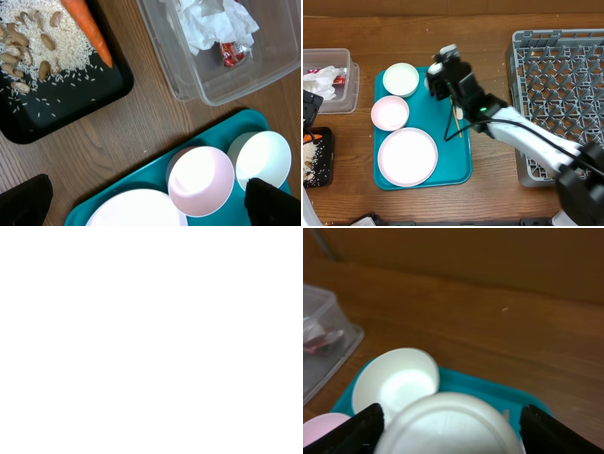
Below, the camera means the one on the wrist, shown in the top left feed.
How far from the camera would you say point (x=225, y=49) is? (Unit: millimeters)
approx. 333 millimeters
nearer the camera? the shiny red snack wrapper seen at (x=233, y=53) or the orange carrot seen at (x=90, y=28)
the orange carrot
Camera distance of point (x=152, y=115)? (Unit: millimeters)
approx. 347 millimeters
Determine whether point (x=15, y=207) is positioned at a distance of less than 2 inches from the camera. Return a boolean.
false
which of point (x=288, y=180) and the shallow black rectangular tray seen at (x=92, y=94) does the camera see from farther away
point (x=288, y=180)
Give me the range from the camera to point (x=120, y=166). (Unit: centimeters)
approx. 34.3 centimeters
